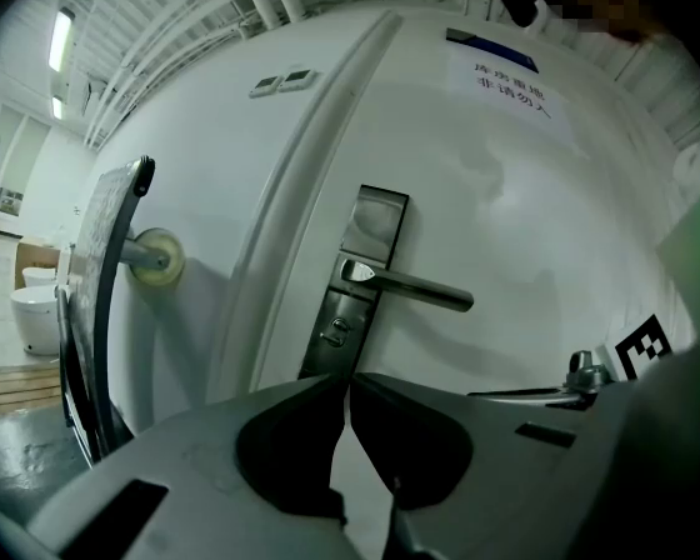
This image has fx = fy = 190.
(1) At which pixel can you see a plate, and how far away, in centimetres?
Solution: <365, 244>, 23.9 centimetres
